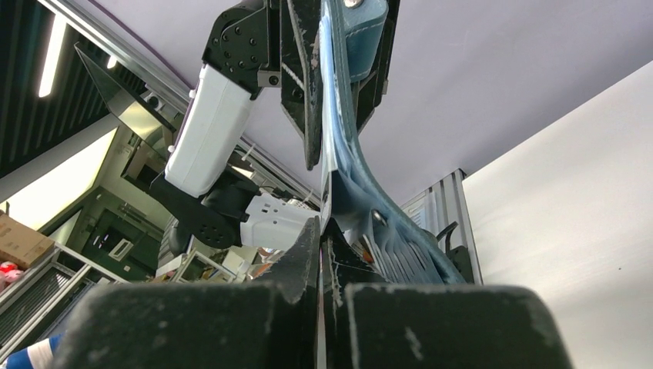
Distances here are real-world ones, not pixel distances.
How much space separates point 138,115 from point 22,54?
3318 mm

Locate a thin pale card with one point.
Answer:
(326,164)

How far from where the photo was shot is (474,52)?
0.558 m

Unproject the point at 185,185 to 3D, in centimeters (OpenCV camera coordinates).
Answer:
(-16.7, 0.0, 39.7)

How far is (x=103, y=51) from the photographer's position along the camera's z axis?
674mm

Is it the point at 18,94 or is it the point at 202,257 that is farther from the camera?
the point at 202,257

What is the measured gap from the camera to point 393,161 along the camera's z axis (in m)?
0.723

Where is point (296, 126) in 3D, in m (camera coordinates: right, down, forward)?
(-0.015, -0.032, 0.179)

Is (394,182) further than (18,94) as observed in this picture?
No

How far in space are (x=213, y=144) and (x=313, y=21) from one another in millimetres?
249

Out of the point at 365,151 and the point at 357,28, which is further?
the point at 365,151

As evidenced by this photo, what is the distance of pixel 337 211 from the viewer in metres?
0.113

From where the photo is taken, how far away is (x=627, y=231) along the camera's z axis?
0.363 m

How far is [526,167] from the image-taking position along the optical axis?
543 millimetres

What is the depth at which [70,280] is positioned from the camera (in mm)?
2987

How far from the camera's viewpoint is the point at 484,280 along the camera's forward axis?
0.469m

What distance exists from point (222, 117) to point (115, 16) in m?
0.505

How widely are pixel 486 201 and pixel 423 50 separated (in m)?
0.283
